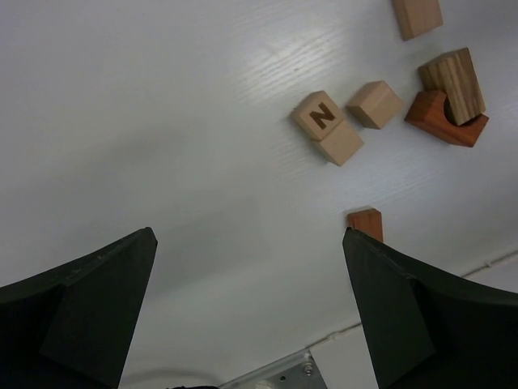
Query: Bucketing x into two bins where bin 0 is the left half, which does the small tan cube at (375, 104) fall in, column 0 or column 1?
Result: column 1
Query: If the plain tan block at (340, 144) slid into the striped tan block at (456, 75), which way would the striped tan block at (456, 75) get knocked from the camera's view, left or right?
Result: right
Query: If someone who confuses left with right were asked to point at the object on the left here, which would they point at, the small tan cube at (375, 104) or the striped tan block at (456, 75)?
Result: the striped tan block
